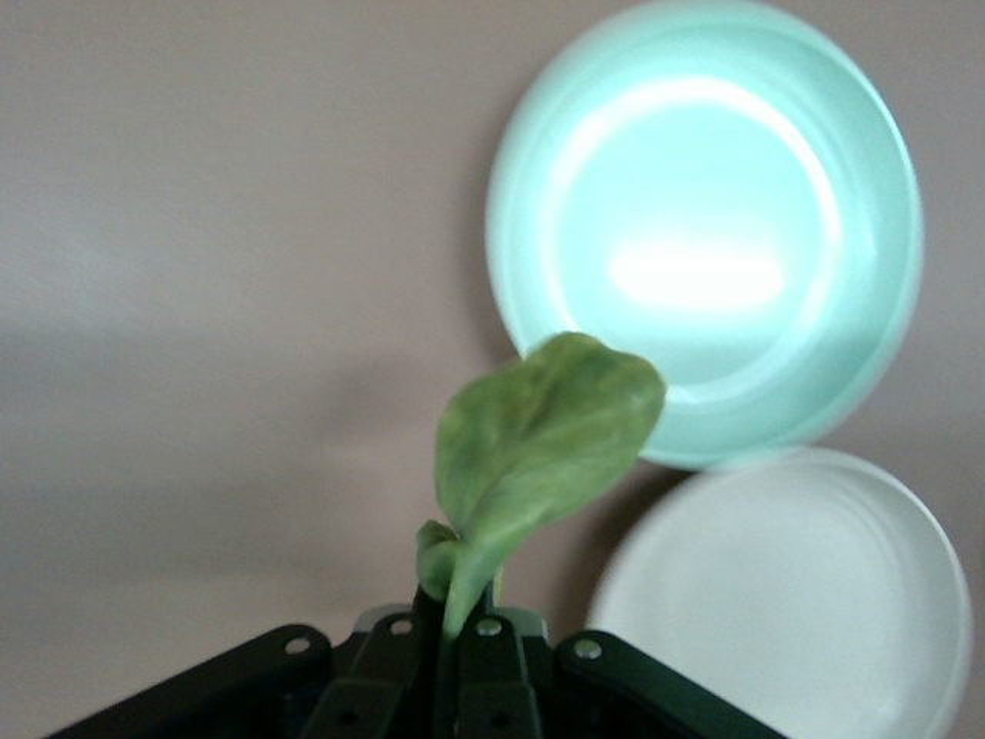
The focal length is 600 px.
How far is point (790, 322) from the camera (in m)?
0.288
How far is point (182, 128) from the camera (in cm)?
24.9
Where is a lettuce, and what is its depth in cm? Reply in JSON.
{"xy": [539, 441], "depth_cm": 15.3}
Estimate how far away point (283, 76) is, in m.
0.253
